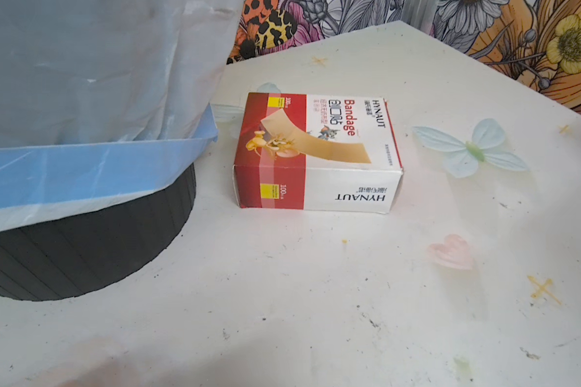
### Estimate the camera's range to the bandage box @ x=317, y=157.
26 cm from the camera.

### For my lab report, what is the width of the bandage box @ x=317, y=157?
13 cm, roughly.

